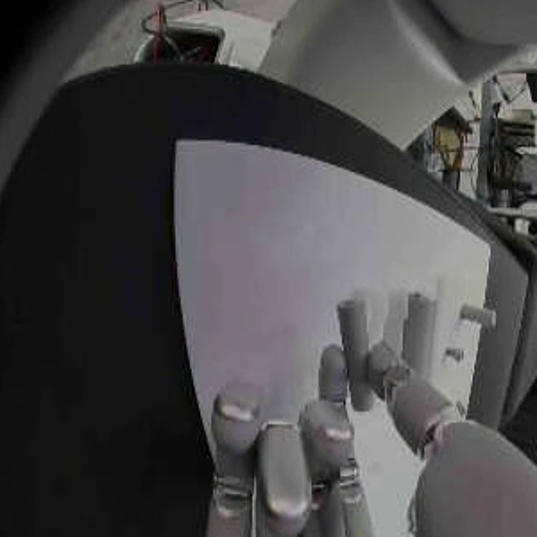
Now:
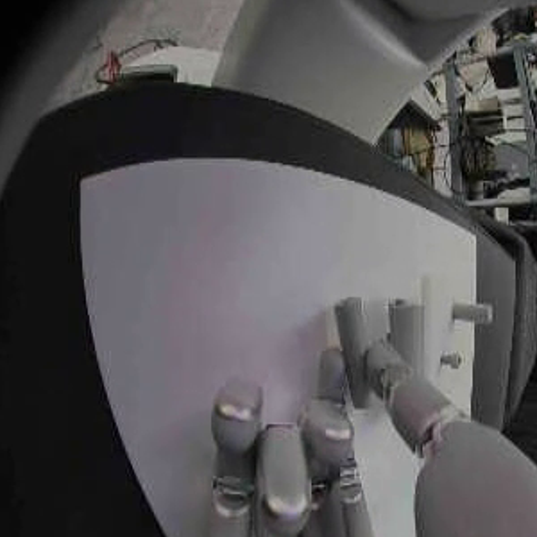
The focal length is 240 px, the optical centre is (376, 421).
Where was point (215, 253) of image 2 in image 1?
[274, 230]
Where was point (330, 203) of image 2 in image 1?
[367, 203]
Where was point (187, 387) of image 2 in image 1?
[239, 334]
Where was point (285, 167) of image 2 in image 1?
[335, 167]
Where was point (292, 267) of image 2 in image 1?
[332, 253]
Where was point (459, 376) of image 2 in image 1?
[459, 372]
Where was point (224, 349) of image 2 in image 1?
[272, 310]
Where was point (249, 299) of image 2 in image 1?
[296, 273]
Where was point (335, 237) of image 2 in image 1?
[368, 233]
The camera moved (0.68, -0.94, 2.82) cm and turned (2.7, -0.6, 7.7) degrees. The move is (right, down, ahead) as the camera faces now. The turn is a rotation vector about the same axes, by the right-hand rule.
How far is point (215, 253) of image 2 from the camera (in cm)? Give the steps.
Match in image 1: (274, 230)
Lens distortion: too large to triangulate
Estimated depth ≈ 7.8 cm
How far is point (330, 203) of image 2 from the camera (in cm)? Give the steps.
Match in image 1: (367, 203)
Lens distortion: too large to triangulate
Estimated depth ≈ 11.6 cm
